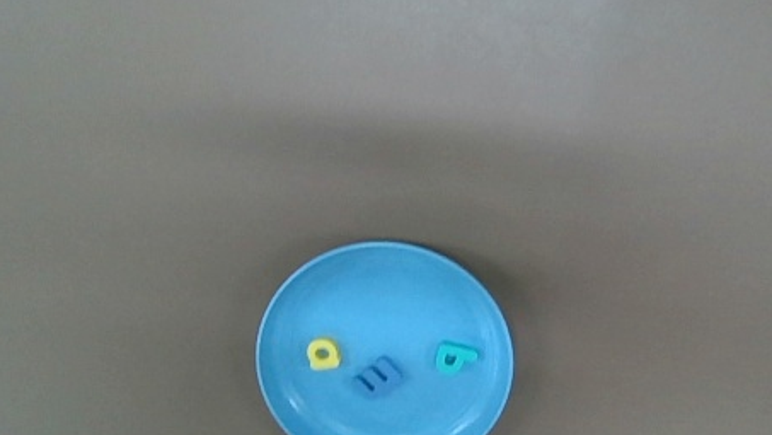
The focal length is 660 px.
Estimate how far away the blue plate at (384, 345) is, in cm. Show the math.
Real span ~ 19.7 cm
Edges: (258, 359), (512, 359)
Span in pixels = 512 - 258 = 254 px
Depth = focal length * real span / span in pixels = 660 * 19.7 / 254 = 51.2 cm
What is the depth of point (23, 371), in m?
0.540
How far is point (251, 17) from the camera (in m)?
0.469
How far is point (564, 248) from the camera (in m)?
0.510
